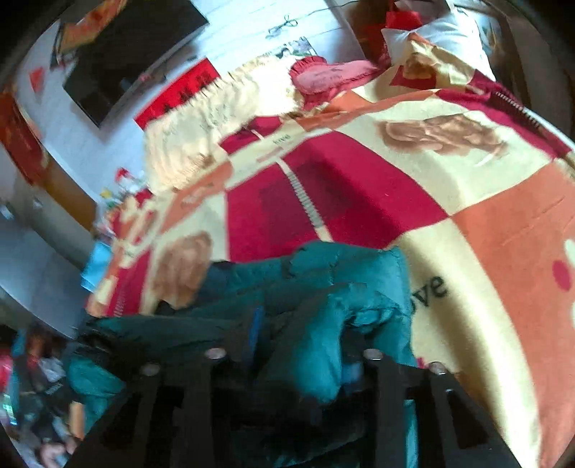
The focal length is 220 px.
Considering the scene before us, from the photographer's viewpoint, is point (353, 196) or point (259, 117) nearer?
point (353, 196)

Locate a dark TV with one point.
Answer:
(125, 54)

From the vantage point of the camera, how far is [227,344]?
0.287 ft

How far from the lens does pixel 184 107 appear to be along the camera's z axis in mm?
789

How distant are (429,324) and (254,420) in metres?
0.152

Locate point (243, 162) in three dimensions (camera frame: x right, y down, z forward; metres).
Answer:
(-0.146, -0.289, 0.642)

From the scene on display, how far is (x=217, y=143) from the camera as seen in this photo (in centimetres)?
76.6

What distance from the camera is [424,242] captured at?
176 mm

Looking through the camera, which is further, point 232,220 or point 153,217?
point 153,217

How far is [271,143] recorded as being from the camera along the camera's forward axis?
2.128 ft

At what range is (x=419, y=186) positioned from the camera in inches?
8.52

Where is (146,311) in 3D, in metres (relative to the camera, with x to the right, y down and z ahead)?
(-0.289, 0.114, 0.368)

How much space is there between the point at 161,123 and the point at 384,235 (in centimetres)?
107.4

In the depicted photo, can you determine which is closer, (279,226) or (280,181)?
(279,226)

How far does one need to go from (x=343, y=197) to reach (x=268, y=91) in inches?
30.33

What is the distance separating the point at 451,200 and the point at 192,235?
44.9 cm

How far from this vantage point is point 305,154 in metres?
0.374

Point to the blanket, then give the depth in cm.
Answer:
(467, 223), 16.8 cm

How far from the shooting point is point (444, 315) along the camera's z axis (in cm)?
13.9
